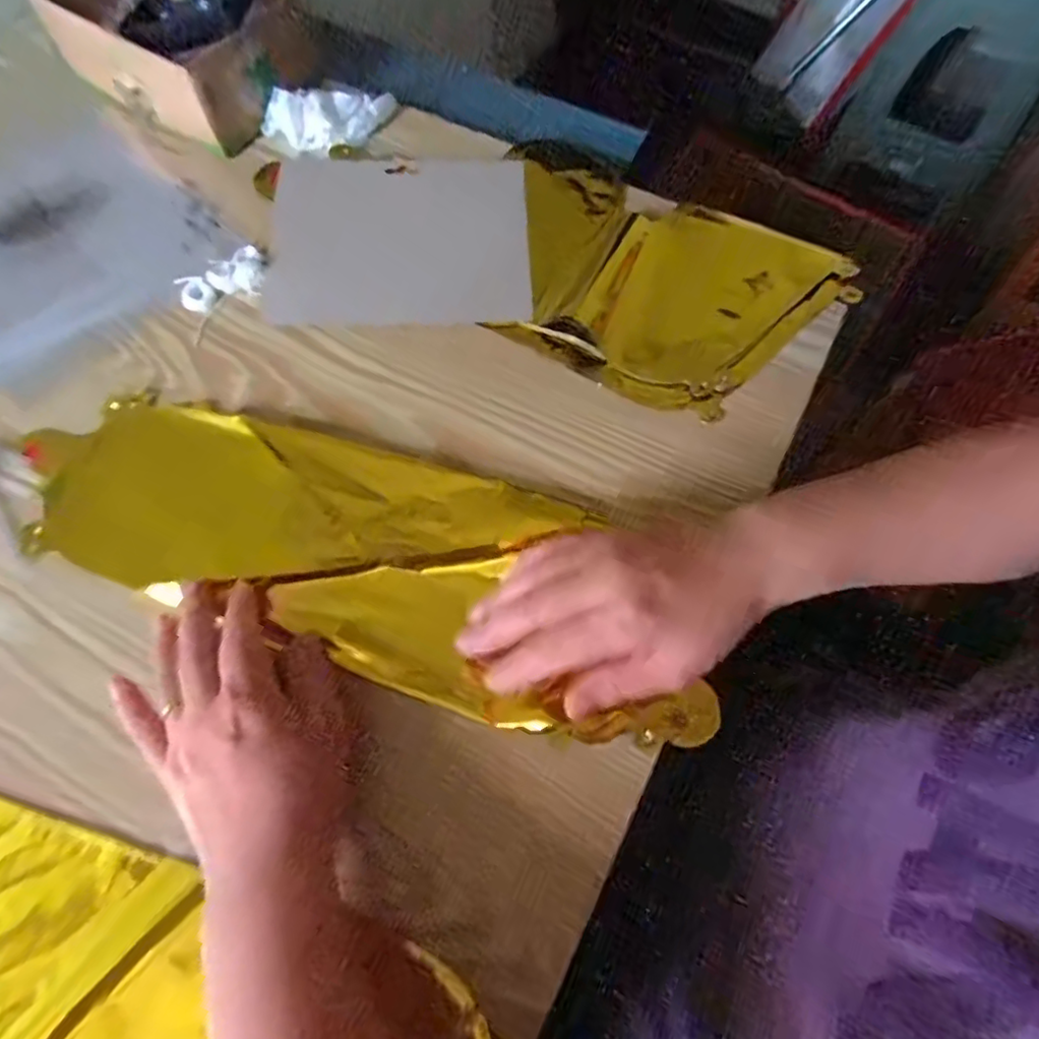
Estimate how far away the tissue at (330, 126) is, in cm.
49.4
